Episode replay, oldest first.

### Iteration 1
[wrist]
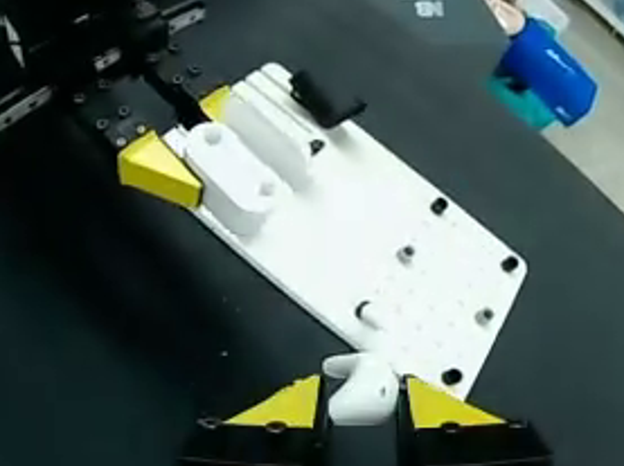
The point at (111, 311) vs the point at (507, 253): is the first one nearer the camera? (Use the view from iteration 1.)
Yep

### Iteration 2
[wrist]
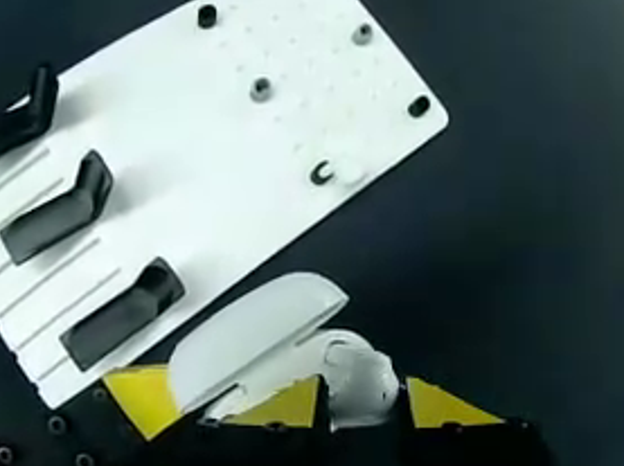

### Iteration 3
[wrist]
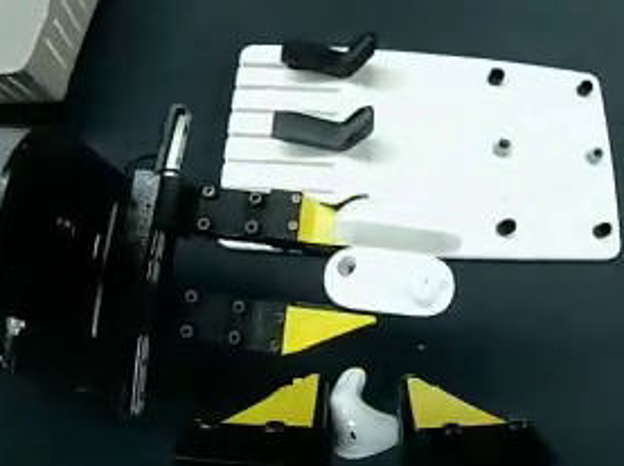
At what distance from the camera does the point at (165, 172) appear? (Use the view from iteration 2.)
The scene depth at the point at (165, 172) is 250 mm.
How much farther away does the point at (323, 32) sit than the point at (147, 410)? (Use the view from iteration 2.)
Seen from the camera, the point at (323, 32) lies further off than the point at (147, 410) by about 176 mm.
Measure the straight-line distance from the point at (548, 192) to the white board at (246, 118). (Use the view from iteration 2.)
The direct distance between the point at (548, 192) and the white board at (246, 118) works out to 221 mm.
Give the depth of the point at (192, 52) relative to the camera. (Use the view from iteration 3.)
The image puts the point at (192, 52) at a depth of 367 mm.
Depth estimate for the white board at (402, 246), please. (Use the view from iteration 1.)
The scene depth at the white board at (402, 246) is 367 mm.
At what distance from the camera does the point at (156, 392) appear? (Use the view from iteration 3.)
The distance between the camera and the point at (156, 392) comes out to 314 mm.
